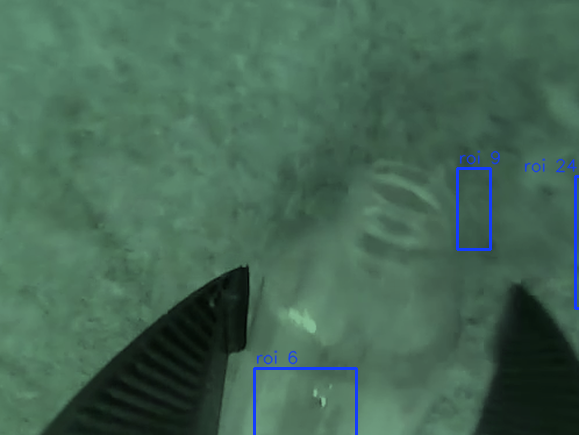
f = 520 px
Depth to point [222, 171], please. 4.8 inches.
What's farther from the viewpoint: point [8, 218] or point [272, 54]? Point [8, 218].
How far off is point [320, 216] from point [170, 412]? 2.1 inches.
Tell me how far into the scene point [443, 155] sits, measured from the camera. 4.3 inches.
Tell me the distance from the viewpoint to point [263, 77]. 4.3 inches.
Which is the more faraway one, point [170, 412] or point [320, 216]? Point [320, 216].
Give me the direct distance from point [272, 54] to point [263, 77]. 0.2 inches.
